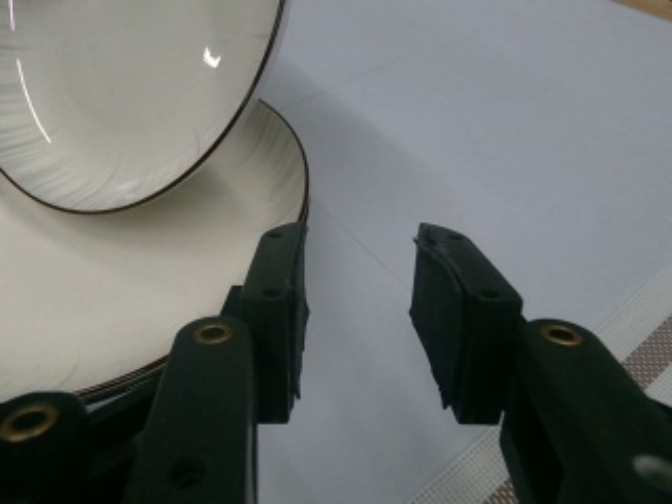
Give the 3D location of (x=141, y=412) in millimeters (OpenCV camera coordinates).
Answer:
(-29, 24, 66)

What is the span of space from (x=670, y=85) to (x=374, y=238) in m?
0.247

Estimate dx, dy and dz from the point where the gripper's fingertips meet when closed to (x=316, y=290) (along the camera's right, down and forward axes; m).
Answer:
(-0.015, 0.011, 0.089)

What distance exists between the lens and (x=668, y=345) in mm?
184

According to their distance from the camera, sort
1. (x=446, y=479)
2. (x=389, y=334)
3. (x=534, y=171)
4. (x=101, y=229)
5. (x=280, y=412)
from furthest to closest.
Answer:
(x=534, y=171)
(x=101, y=229)
(x=389, y=334)
(x=446, y=479)
(x=280, y=412)

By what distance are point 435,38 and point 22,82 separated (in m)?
0.276

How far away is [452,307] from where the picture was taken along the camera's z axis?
0.080 metres

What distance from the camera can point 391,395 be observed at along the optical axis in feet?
0.561

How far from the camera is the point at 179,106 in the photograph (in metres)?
0.195

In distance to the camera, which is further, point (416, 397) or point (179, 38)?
point (179, 38)

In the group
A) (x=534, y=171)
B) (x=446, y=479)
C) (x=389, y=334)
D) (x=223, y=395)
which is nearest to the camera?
(x=223, y=395)

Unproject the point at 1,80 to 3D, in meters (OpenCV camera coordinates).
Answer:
(-0.165, -0.084, 0.218)

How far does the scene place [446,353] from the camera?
0.269 ft

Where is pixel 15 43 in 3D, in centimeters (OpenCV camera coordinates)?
(-15.8, -10.3, 22.0)

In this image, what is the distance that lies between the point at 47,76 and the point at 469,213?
0.725 ft

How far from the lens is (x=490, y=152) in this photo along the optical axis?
0.863ft

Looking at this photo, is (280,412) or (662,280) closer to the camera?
(280,412)

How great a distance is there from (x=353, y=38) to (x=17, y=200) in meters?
0.253

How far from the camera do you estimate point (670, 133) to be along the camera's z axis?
27.4cm

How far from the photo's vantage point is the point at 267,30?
16.2cm

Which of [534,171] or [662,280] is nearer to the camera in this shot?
[662,280]

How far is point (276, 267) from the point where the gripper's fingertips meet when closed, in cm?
3.1

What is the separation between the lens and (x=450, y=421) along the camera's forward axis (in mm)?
165

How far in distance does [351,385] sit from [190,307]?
0.242 feet

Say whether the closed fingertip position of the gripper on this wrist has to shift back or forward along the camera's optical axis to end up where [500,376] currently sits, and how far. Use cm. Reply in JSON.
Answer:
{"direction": "back", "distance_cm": 3.7}

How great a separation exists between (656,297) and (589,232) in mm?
41

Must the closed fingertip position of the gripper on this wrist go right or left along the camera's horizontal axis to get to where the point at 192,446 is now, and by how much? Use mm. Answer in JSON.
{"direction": "left", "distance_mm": 22}
